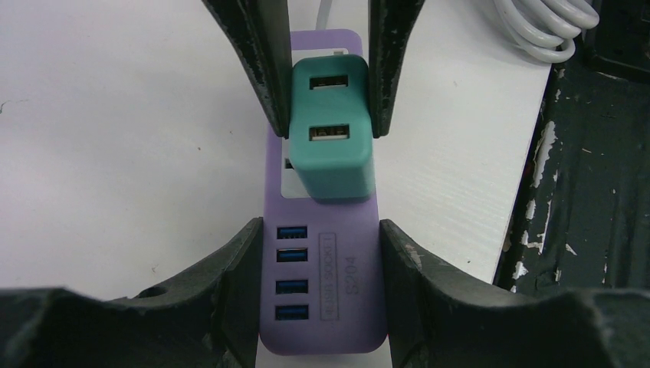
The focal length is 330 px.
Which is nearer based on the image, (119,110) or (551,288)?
(551,288)

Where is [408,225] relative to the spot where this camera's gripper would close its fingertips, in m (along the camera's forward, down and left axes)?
(0.020, 0.002, -0.042)

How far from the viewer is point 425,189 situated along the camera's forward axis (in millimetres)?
178

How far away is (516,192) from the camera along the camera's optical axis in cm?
17.6

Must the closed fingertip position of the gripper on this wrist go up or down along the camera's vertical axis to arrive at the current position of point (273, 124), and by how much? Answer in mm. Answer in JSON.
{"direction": "up", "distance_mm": 37}

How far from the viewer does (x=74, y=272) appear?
0.533 feet

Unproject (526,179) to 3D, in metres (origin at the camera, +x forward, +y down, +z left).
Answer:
(0.180, -0.003, -0.107)

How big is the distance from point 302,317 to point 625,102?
0.23m

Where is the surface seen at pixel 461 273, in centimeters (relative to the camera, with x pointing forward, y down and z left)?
(8.8, 2.4, -3.5)

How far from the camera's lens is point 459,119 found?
0.20 m

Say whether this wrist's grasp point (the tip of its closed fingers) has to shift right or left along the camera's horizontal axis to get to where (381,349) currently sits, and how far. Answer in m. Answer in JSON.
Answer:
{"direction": "right", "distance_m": 0.025}

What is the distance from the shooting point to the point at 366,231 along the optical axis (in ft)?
0.43

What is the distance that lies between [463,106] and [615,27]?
0.12 metres

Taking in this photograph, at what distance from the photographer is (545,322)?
0.139 ft

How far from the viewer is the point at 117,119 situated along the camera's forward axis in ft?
0.66

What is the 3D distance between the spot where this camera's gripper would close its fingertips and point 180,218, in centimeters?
8.1

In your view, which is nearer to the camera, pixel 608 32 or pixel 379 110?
pixel 379 110

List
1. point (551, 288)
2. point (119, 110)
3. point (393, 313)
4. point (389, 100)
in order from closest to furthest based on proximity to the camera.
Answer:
point (389, 100) < point (393, 313) < point (551, 288) < point (119, 110)

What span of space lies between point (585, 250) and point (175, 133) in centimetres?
22.9

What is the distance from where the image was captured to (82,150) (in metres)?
0.19

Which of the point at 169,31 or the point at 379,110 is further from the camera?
the point at 169,31

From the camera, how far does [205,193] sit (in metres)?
0.18

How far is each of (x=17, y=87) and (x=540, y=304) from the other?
30.1cm

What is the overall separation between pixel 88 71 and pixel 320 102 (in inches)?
8.09

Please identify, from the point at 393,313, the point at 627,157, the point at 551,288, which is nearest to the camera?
the point at 393,313

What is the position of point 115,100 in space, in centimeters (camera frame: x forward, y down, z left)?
(20.9, -5.4, 13.7)

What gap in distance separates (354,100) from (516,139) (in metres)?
0.13
